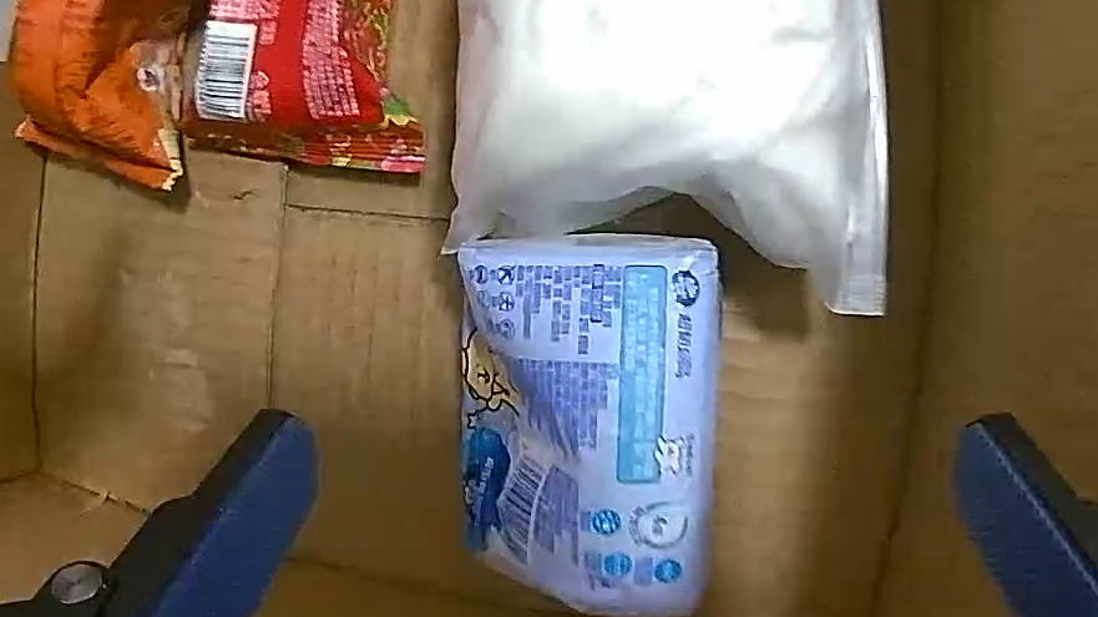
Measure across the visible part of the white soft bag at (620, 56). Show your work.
Actual size ≈ 9.8 cm
Edge pixels: (458, 50), (883, 68)
Size in pixels = √((883 - 458)² + (68 - 50)²) = 425 px
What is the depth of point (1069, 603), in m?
0.068
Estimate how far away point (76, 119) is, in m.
0.184
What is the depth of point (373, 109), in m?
0.199
